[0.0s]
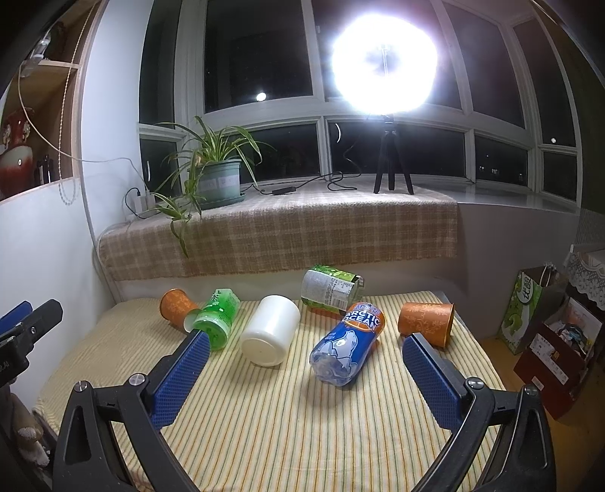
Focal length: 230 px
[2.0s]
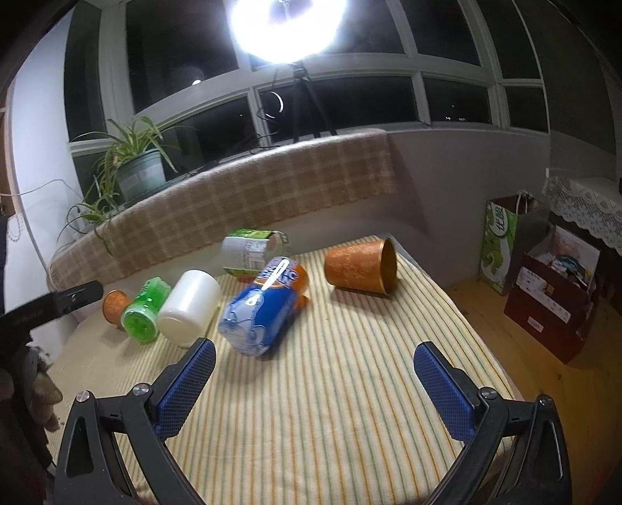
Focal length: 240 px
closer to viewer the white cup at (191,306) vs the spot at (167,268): The white cup at (191,306).
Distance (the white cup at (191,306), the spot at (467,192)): 0.623 m.
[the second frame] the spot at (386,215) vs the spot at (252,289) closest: The spot at (252,289).
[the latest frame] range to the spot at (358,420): 0.175 m.
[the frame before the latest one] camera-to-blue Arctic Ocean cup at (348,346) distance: 0.268 m.
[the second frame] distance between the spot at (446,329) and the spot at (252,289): 0.225 m.
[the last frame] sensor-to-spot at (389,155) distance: 0.403 m.
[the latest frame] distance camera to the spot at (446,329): 0.230 m.
